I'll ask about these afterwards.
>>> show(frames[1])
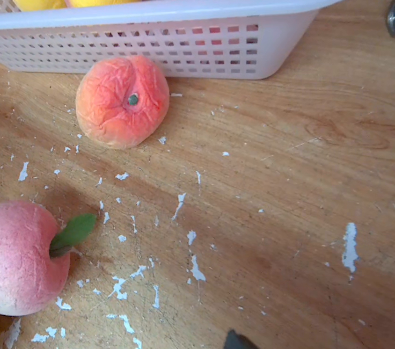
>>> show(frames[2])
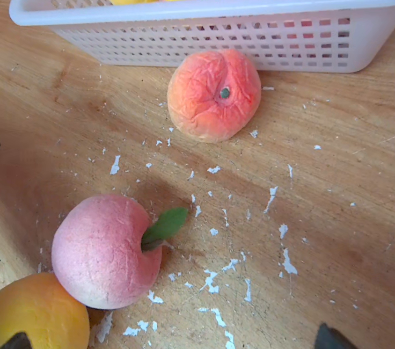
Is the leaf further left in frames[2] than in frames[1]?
no
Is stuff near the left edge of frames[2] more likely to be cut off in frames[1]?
yes
